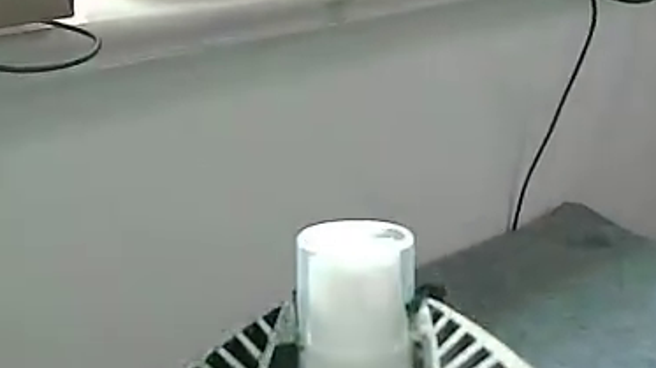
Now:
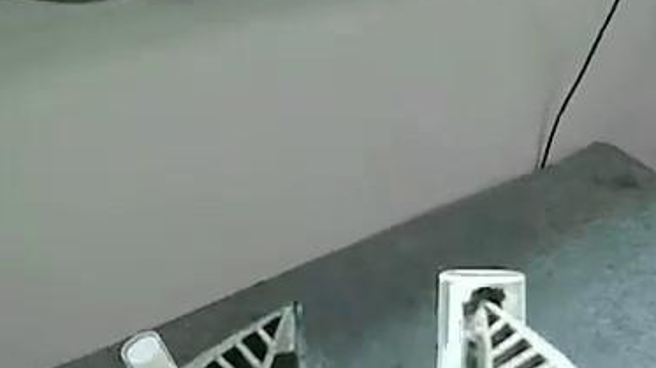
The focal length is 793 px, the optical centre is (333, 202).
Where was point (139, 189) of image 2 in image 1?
[103, 260]
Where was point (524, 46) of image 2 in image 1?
[489, 111]
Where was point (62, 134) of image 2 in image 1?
[22, 206]
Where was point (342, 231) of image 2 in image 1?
hidden
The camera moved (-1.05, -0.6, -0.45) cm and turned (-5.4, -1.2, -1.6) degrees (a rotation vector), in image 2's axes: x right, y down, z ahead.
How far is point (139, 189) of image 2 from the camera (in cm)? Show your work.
In image 1: (103, 260)
Lens distortion: small
Without the rotation = (103, 260) rotated by (5.4, 1.2, 1.6) degrees = (121, 179)
Shift in x = 121 − 139 = -18 px
Pixels from centre = 121 − 333 = -212 px
Depth = (focal length × move right − pixels from centre × move ahead) / shift = (793 × (-1.05) − (-212) × (-0.45)) / (-18) = (-832.65 − 95.4) / (-18) = -928.05 / (-18) = 51.6 cm
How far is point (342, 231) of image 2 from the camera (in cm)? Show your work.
In image 1: hidden, so can't triangulate
Depth by eye ≈ 64.1 cm
